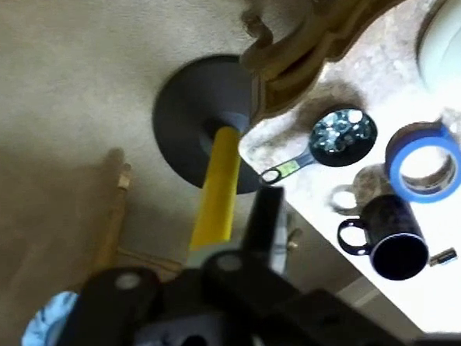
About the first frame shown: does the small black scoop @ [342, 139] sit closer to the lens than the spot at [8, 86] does Yes
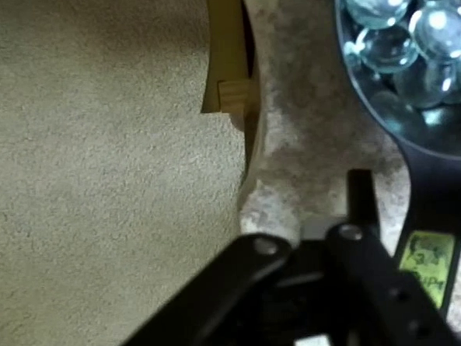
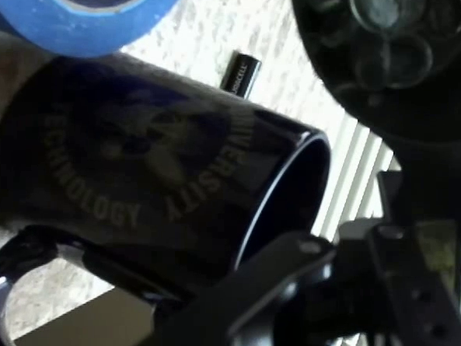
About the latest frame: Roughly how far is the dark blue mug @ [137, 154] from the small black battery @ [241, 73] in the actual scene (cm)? About 15.9 cm, straight-line.
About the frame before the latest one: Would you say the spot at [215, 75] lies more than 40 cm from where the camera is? No
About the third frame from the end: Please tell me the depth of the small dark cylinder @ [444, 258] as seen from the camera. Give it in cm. It's about 84.1 cm away.
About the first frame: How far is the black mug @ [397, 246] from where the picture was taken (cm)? The black mug @ [397, 246] sits about 78.9 cm away.
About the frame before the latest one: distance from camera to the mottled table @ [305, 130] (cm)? About 18.7 cm.
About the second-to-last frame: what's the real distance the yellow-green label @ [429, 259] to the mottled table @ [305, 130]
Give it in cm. Estimated: 5.8 cm.
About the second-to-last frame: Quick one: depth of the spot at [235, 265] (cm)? 11.5 cm.
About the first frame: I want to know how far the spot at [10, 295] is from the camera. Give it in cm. 169.5 cm from the camera.
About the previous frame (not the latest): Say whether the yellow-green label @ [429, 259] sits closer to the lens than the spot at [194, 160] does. Yes
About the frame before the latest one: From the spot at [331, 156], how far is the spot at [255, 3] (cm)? My estimate is 5.6 cm.
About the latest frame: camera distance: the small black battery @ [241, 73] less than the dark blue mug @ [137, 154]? No
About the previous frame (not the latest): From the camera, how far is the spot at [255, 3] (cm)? The depth is 17.4 cm.
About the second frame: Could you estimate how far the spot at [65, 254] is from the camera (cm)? Estimated at 82.9 cm.
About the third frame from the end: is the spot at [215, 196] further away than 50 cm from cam Yes
